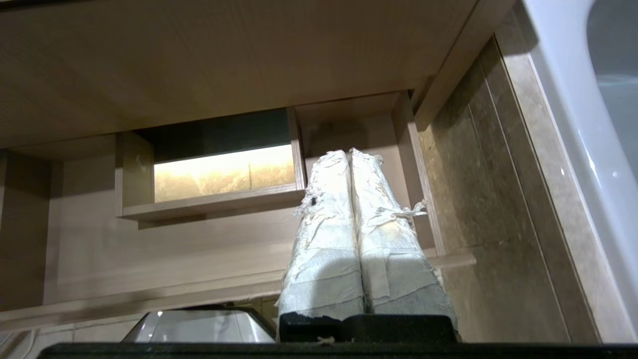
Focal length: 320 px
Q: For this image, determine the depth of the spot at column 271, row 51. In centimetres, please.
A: Somewhere near 46.9 cm.
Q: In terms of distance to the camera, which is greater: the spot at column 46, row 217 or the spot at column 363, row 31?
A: I think the spot at column 46, row 217.
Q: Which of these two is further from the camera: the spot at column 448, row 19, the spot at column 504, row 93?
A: The spot at column 504, row 93, by depth.
